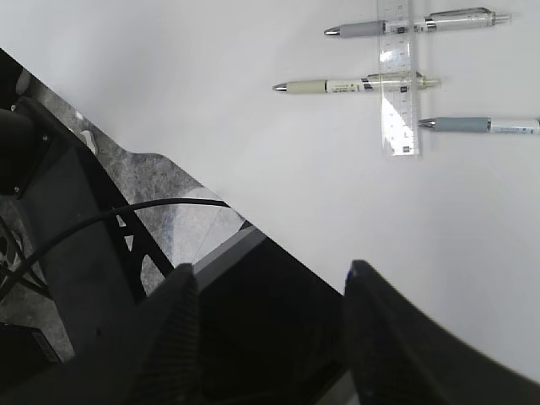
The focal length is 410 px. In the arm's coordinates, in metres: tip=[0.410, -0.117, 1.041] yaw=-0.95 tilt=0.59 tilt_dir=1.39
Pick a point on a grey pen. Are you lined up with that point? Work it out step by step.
Grey pen: pixel (478, 17)
Spot straight below the gripper: (389, 212)
Error right in the picture ≈ 0.067 m
Error up in the picture ≈ 0.157 m
Picture right, in the arm's axes = (cos(yaw), sin(yaw)) = (cos(-0.95), sin(-0.95)) = (0.582, -0.813)
Picture up, in the arm's axes = (-sin(yaw), cos(yaw)) = (0.813, 0.582)
Move = error right · picture right + error up · picture up = 0.067 · (0.582, -0.813) + 0.157 · (0.813, 0.582) = (0.167, 0.037) m
Target = tip + move = (0.410, -0.117) + (0.167, 0.037) = (0.577, -0.080) m
Distance to move = √(0.167² + 0.037²) = 0.171 m
Lined up (within 0.02 m)? 0.171 ≥ 0.02, so no
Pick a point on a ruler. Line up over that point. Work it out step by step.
Ruler: pixel (398, 58)
Spot straight below the gripper: (389, 212)
Error right in the picture ≈ 0.007 m
Error up in the picture ≈ 0.132 m
Picture right, in the arm's axes = (cos(yaw), sin(yaw)) = (cos(-0.95), sin(-0.95)) = (0.582, -0.813)
Picture up, in the arm's axes = (-sin(yaw), cos(yaw)) = (0.813, 0.582)
Move = error right · picture right + error up · picture up = 0.007 · (0.582, -0.813) + 0.132 · (0.813, 0.582) = (0.111, 0.071) m
Target = tip + move = (0.410, -0.117) + (0.111, 0.071) = (0.521, -0.046) m
Distance to move = √(0.111² + 0.071²) = 0.132 m
Lined up before moving (within 0.02 m)? 0.132 ≥ 0.02, so no
